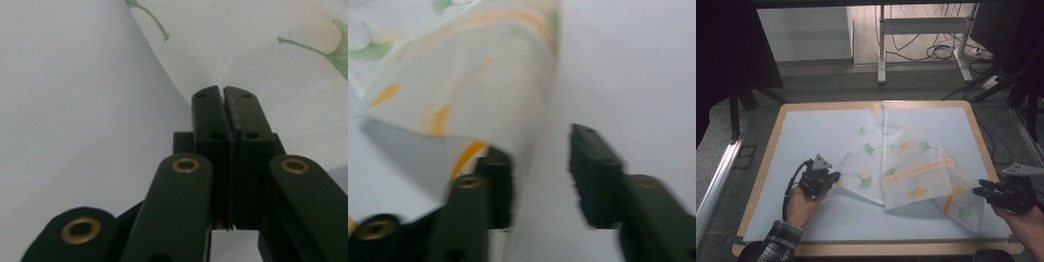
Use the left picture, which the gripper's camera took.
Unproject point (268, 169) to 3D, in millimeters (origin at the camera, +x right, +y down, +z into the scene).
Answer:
(23, 9, 78)

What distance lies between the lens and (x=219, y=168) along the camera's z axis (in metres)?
0.088

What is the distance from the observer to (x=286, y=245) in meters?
0.074

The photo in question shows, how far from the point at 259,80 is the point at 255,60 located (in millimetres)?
13

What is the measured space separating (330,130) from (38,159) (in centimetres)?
14.4

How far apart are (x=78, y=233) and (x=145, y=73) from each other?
126 mm

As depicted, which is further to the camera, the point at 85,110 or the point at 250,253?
the point at 85,110

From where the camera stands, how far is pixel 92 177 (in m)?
0.156

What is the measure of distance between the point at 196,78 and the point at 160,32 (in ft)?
0.121

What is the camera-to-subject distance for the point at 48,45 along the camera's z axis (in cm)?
19.0

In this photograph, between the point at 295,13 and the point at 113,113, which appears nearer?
the point at 113,113

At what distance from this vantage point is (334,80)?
176mm

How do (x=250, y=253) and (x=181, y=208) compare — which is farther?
(x=250, y=253)

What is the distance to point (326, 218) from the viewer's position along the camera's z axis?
60mm

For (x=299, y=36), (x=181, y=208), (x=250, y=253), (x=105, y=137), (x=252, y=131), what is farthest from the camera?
(x=299, y=36)

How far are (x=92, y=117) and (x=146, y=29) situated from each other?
2.36 inches

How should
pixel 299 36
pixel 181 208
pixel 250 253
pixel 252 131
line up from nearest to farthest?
pixel 181 208, pixel 252 131, pixel 250 253, pixel 299 36

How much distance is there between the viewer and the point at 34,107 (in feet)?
0.568

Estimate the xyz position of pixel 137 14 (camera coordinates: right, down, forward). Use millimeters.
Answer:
(-21, -68, 193)

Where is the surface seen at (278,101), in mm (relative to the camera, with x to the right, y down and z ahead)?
(55, -16, 170)

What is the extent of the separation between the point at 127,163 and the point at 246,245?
6.5 centimetres

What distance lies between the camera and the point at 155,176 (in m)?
0.076

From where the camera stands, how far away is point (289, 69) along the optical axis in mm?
178
